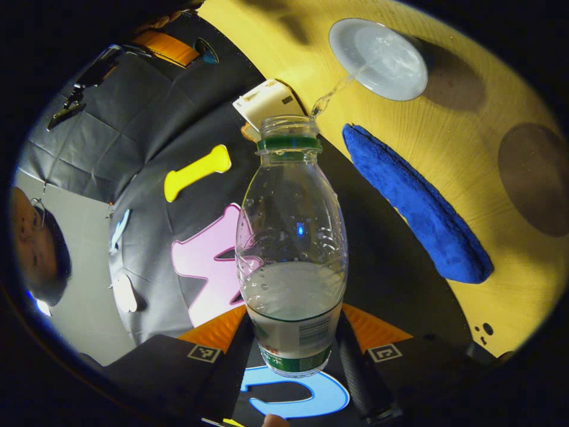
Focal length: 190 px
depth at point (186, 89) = 414 mm
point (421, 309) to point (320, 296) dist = 397 mm
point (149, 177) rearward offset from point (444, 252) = 519 mm
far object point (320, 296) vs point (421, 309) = Point (421, 309)
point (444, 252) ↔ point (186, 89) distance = 793 mm
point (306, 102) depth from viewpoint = 432 mm
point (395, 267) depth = 353 mm
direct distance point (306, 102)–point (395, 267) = 508 mm
